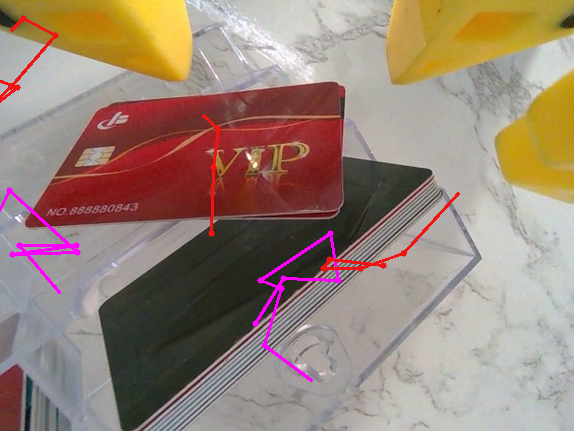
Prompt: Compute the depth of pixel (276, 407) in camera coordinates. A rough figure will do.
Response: It's roughly 19cm from the lens.

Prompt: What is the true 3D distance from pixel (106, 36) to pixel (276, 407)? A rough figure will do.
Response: 18cm or so.

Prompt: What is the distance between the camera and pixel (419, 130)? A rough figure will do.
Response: About 21cm from the camera.

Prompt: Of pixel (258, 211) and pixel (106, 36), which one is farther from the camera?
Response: My answer is pixel (258, 211).

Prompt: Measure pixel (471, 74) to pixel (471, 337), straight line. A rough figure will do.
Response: approx 17cm

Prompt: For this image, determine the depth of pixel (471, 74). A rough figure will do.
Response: 23cm or so.

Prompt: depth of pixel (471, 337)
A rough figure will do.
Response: Roughly 24cm.

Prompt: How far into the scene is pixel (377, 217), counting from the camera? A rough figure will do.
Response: Around 9cm.

